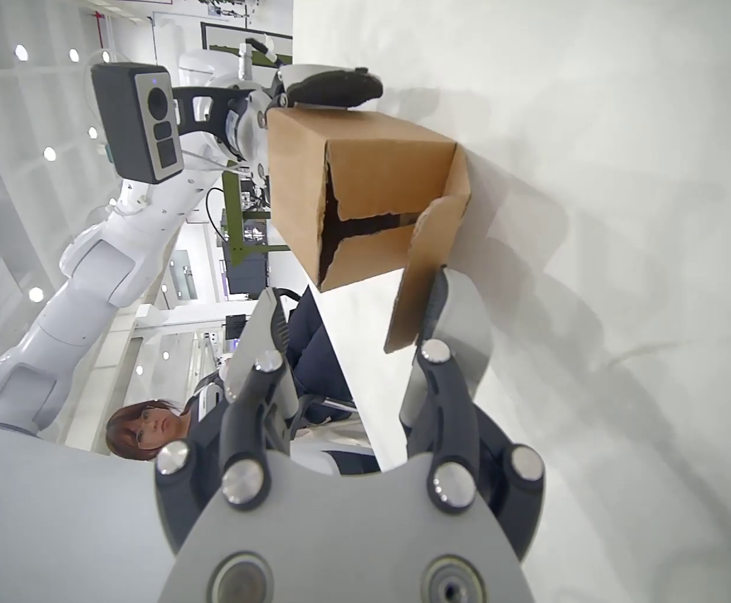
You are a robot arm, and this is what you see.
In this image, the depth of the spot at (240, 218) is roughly 967 millimeters.
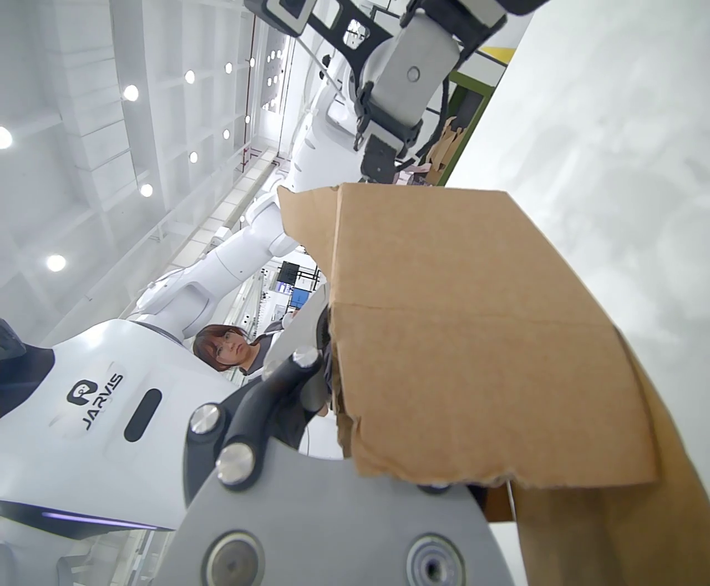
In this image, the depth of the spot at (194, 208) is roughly 5976 millimeters.
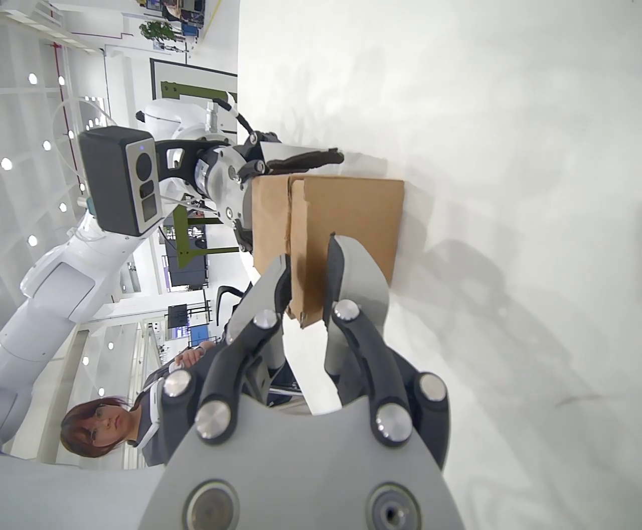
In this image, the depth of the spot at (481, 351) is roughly 124 millimeters.
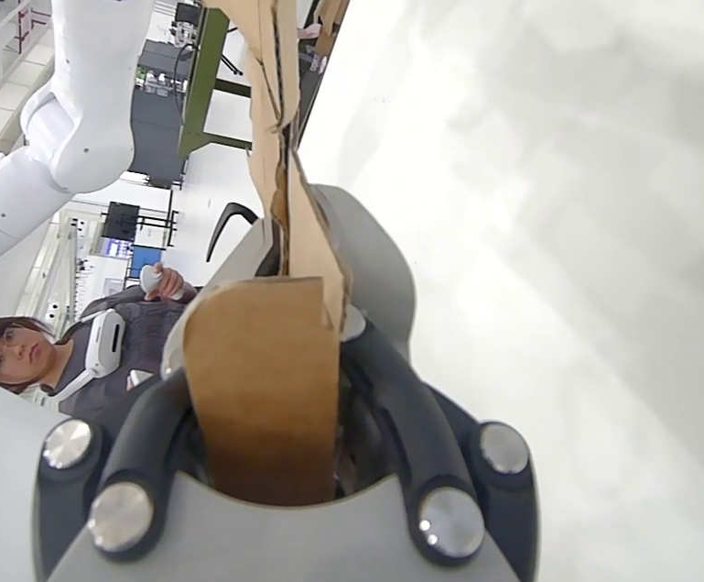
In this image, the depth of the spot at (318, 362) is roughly 82 millimeters.
